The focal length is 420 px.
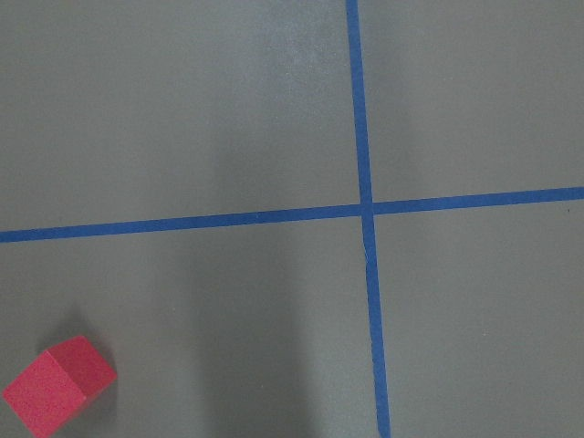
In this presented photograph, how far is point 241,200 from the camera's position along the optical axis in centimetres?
36.1

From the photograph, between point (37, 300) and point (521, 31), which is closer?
point (521, 31)

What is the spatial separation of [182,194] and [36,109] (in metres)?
0.156

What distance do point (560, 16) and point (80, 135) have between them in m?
0.422

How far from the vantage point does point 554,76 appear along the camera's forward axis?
0.345m

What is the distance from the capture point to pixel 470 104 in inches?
13.74

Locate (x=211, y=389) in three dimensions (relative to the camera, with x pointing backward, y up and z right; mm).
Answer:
(-356, -145, -69)

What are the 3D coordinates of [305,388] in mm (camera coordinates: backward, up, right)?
(-350, -142, 11)

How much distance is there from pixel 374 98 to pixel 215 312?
0.226m

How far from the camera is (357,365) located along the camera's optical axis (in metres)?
0.348

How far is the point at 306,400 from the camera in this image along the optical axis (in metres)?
0.350

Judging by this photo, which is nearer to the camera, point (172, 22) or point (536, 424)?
point (536, 424)

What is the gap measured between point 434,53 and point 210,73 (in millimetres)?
192

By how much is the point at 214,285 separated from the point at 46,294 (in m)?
0.151

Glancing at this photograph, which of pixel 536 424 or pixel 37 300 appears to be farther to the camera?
pixel 37 300

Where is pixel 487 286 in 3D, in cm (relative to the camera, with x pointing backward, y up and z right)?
(-34.3, -5.7, 15.9)

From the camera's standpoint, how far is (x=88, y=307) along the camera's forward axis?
36.7 centimetres

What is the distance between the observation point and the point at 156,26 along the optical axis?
0.373m

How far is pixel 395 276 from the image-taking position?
1.144 ft

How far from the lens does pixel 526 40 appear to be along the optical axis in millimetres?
348

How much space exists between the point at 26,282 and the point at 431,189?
360mm
